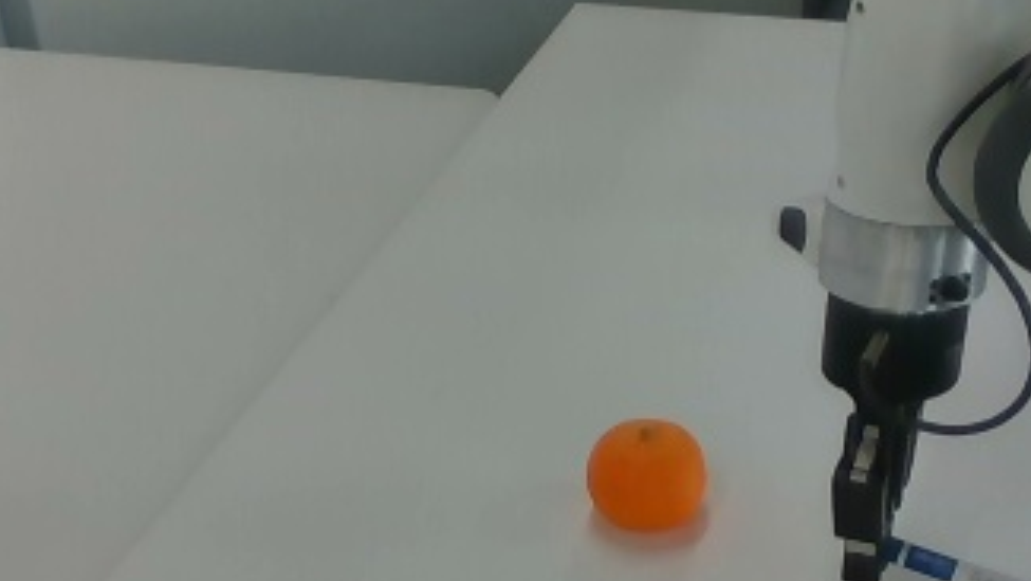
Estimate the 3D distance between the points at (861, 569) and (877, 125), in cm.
26.3
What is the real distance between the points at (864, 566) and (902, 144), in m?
0.253
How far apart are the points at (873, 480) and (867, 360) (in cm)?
6.3
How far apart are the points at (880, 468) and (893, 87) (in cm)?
21.3
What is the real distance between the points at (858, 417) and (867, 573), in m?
0.104
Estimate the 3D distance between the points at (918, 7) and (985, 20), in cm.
3.2
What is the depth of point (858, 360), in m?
1.014
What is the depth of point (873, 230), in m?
0.970
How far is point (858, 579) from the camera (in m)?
1.092
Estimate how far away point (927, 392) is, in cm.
101.6
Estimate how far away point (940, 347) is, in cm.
100.6
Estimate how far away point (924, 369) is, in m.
1.008
